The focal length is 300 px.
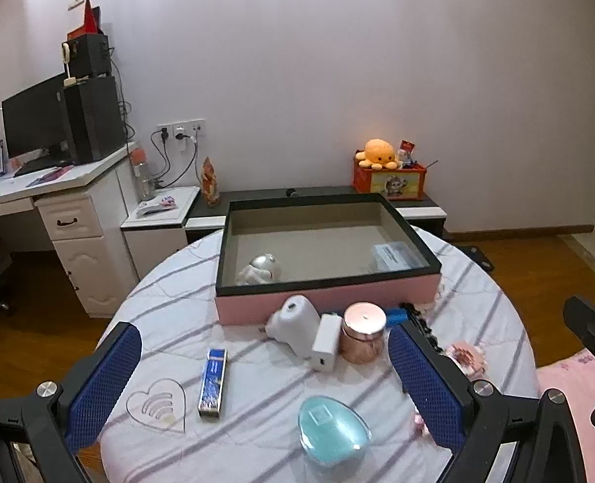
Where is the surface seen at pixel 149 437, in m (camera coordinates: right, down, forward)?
(-0.130, 0.184, 0.212)

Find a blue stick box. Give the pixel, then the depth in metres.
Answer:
(214, 381), 0.266 metres

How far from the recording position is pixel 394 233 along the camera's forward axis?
19.14 inches

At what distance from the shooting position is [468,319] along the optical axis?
0.342 meters

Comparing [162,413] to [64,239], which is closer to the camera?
[162,413]

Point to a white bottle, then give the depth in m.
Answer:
[297,319], 0.302 m

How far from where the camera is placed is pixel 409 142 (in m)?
1.474

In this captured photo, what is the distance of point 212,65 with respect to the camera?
119.5 centimetres

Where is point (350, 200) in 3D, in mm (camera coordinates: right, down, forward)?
(96, -75, 544)

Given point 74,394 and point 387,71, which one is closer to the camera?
point 74,394

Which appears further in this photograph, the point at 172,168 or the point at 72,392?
the point at 172,168

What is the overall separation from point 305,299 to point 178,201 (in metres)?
1.174

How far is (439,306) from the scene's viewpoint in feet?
1.203

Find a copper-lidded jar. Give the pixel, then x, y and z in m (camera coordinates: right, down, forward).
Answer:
[364,330], at (0.067, 0.087, 0.284)

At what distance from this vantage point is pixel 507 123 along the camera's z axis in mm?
1432

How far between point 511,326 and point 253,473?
1.157 ft

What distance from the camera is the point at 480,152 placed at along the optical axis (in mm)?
1528

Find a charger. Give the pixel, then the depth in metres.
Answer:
[327, 341], 0.288 metres

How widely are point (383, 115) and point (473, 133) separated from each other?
59.7cm

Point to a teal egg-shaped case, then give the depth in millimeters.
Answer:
(333,427), 211 millimeters

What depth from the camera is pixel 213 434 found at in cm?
22.5

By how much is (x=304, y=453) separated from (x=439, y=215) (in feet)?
4.189

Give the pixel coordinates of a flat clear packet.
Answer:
(397, 256)
